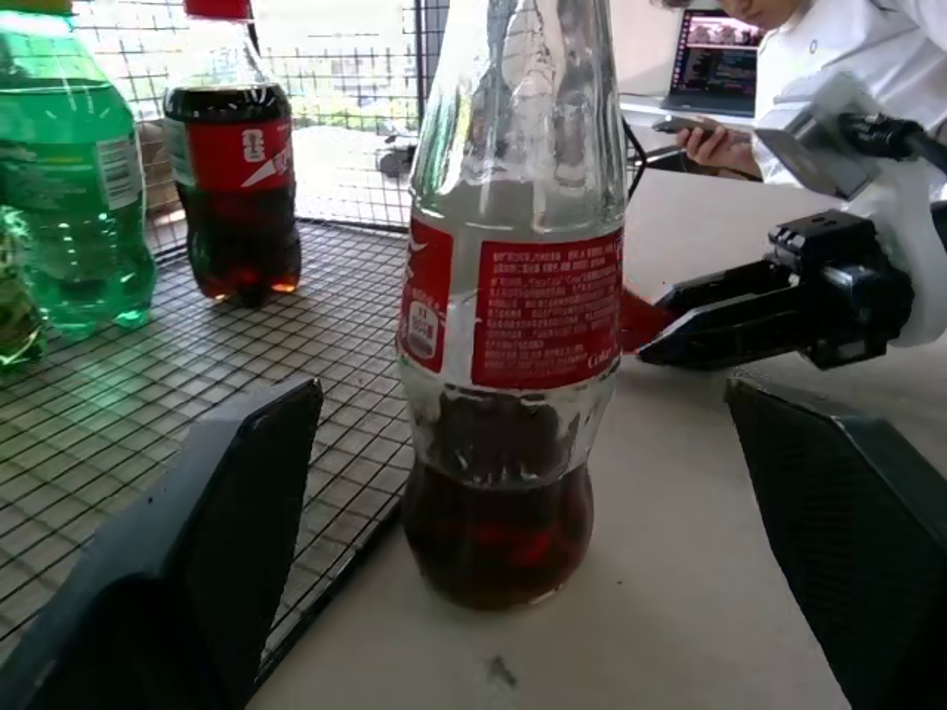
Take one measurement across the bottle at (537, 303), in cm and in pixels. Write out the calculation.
Real size ≈ 4.9 cm
Edges: (403, 298), (617, 306)
Apparent size = √((617 - 403)² + (306 - 298)²) = 214 px
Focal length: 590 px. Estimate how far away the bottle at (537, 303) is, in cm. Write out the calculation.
Distance = focal length · real size / apparent size = 590 · 4.9 / 214 = 13.5 cm
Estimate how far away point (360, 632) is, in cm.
15.7
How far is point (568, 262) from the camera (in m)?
0.12
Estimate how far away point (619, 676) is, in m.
0.15
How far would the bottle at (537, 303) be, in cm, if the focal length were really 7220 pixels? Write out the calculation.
Distance = focal length · real size / apparent size = 7220 · 4.9 / 214 = 165.3 cm
